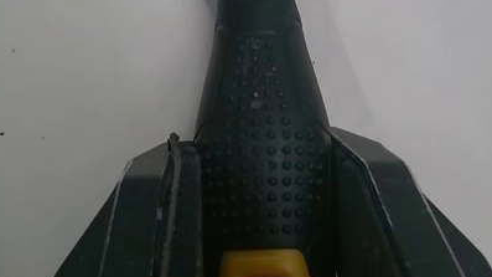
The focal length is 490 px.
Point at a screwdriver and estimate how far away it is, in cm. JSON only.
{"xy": [263, 140], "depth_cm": 8.0}
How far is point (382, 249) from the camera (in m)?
0.063
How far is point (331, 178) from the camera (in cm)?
8.1
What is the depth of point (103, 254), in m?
0.061
